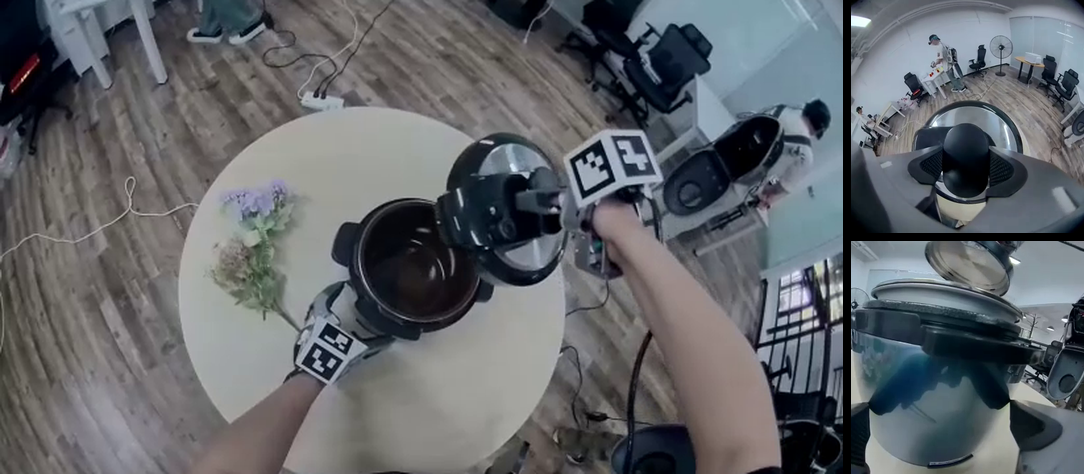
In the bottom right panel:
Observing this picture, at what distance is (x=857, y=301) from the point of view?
1547 mm

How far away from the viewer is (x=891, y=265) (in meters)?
2.313

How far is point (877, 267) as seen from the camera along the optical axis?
2162 millimetres

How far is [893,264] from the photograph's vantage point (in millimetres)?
2321

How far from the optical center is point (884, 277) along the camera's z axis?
7.784ft

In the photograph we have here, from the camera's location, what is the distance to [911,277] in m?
2.707

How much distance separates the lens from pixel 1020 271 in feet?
11.641

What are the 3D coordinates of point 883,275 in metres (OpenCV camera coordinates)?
(-2.686, -2.797, 2.345)

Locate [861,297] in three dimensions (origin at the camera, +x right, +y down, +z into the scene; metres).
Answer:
(-2.452, -1.473, 1.586)

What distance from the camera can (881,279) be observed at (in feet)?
7.755

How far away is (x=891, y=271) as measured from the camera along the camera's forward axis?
2.390 meters
